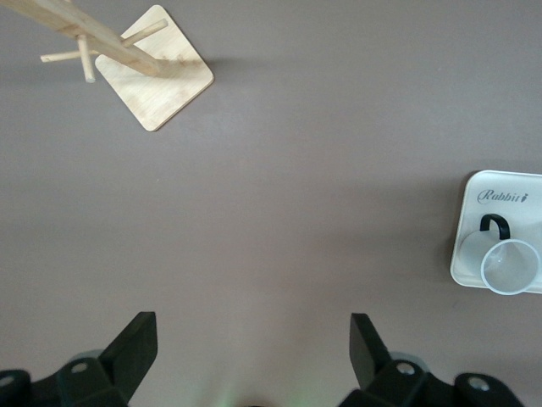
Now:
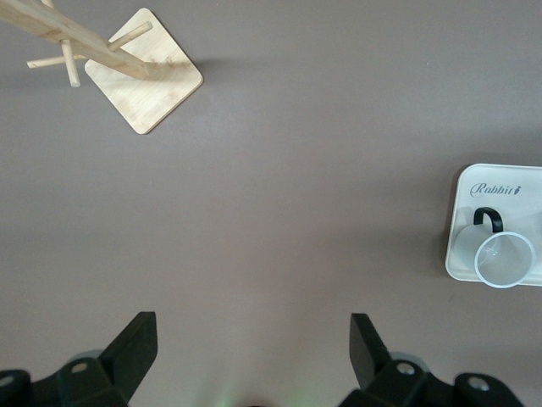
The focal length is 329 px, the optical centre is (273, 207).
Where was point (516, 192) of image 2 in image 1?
[523, 200]
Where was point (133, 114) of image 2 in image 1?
[142, 110]
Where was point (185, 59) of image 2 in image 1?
[196, 57]
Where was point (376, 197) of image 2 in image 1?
[383, 200]
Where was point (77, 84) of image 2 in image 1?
[92, 80]
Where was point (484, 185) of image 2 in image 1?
[492, 191]
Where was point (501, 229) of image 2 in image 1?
[508, 236]
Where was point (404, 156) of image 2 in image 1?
[412, 160]
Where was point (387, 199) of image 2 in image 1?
[394, 203]
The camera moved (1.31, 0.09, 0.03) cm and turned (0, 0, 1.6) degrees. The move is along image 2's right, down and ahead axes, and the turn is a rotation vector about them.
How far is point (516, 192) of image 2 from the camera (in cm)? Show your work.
Match in image 1: (523, 200)
Lens distortion: small
With the camera's turn undone = (523, 200) rotated by (0, 0, -1.6) degrees = (523, 193)
Disparity in x = 523 - 516 = 7 px, too small to triangulate
Depth ≈ 59.0 cm
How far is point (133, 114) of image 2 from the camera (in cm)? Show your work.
Match in image 1: (142, 110)
Lens distortion: small
With the camera's turn undone = (142, 110) rotated by (0, 0, -1.6) degrees = (139, 114)
Disparity in x = 139 - 133 = 6 px, too small to triangulate
Depth ≈ 60.0 cm
